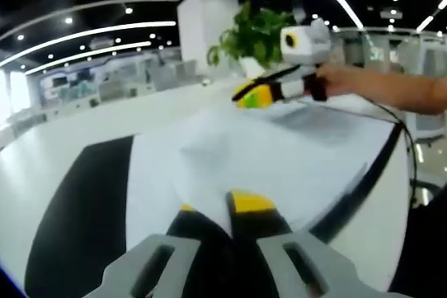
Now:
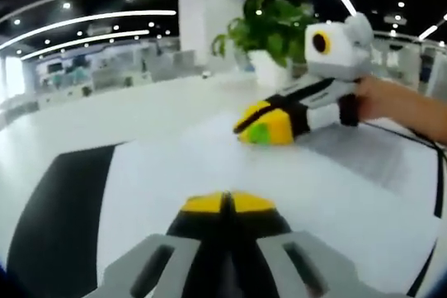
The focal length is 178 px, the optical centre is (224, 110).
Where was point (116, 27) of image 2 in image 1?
[118, 40]
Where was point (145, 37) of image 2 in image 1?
[147, 49]
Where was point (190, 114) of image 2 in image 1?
[188, 113]
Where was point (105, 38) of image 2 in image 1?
[107, 51]
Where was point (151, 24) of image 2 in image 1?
[152, 35]
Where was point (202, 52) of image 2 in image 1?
[202, 61]
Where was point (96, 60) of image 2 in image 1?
[99, 73]
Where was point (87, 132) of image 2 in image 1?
[107, 130]
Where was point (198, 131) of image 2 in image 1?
[193, 123]
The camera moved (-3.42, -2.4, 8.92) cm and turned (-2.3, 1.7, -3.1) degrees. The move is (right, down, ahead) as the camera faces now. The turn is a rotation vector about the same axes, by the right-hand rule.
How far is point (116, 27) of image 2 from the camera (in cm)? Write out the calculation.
Same point in image 1: (118, 40)
Lens distortion: too large to triangulate
Depth ~ 389.4 cm
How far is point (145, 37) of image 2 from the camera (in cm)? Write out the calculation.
Same point in image 1: (147, 49)
Lens distortion: too large to triangulate
Depth ~ 446.0 cm
